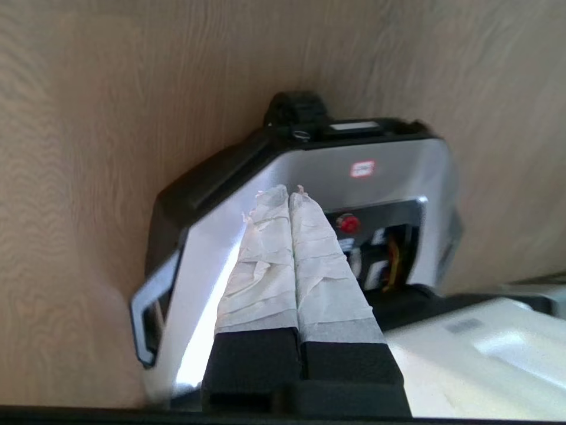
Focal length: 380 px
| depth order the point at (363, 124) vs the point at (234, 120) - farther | The point at (234, 120). |
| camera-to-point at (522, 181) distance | 1104 millimetres. |
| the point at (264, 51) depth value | 613 millimetres. |
